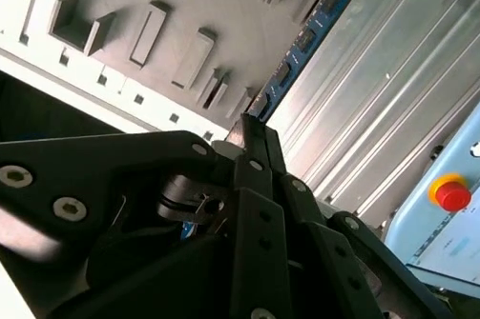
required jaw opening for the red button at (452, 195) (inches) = 1.1
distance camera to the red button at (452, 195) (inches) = 14.0
